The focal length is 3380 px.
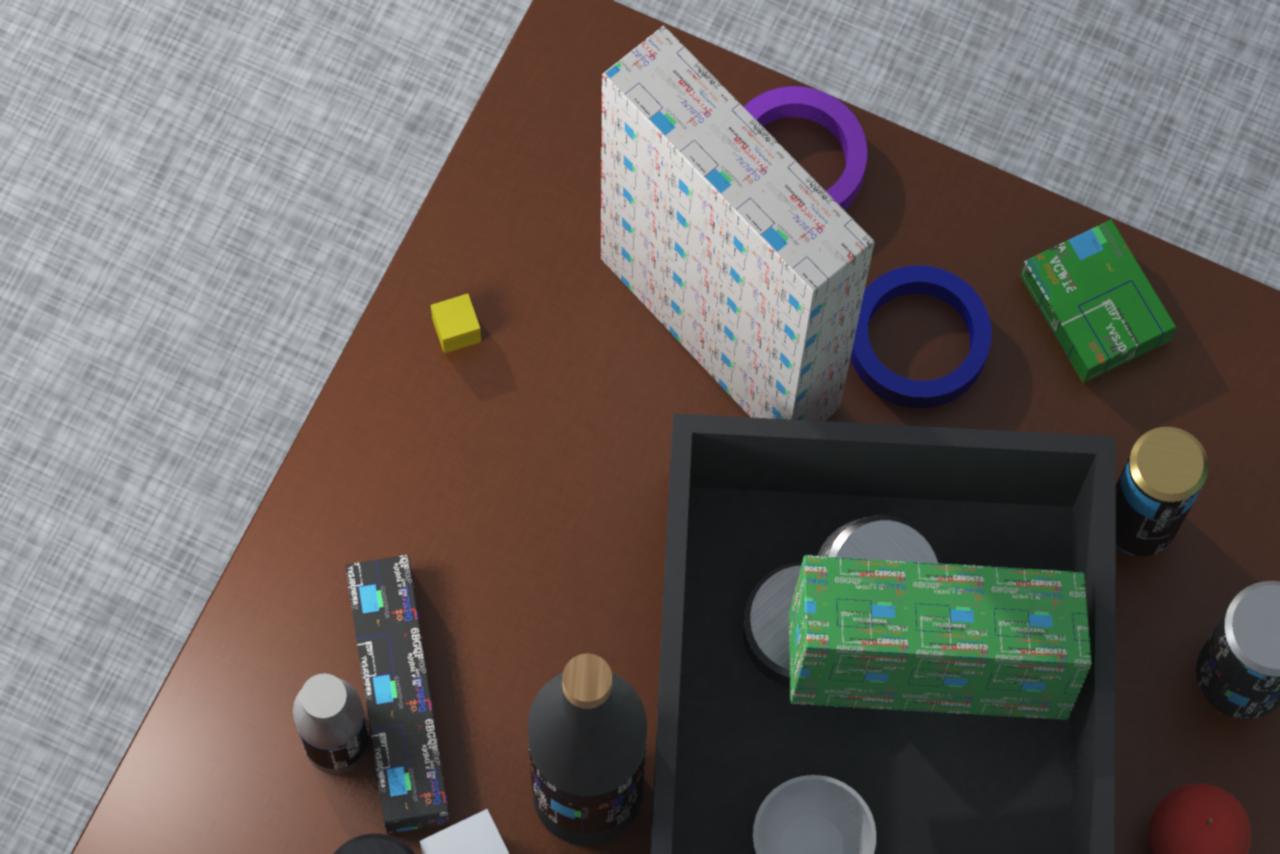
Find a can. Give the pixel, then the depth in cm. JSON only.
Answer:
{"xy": [1157, 490], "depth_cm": 226.2}

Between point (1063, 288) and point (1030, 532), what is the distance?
0.179 meters

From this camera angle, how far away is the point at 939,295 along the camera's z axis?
244.4 centimetres

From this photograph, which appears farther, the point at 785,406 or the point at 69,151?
the point at 69,151

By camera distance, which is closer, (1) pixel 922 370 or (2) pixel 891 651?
(2) pixel 891 651

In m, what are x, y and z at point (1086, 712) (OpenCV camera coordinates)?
(0.299, 0.191, 2.267)

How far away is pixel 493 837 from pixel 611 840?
10.4 centimetres

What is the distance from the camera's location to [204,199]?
329.1 cm

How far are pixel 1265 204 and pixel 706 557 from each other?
44.40 inches

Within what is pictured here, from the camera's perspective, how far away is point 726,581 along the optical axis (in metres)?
2.374

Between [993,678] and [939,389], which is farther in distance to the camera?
[939,389]

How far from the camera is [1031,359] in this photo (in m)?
2.436

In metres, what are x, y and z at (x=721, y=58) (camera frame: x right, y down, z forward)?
(0.061, -0.274, 2.511)

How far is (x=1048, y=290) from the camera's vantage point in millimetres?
2422

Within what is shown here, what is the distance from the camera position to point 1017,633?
2208mm

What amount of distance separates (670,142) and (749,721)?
1.426 ft

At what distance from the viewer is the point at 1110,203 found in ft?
10.837

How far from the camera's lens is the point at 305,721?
2.237 metres
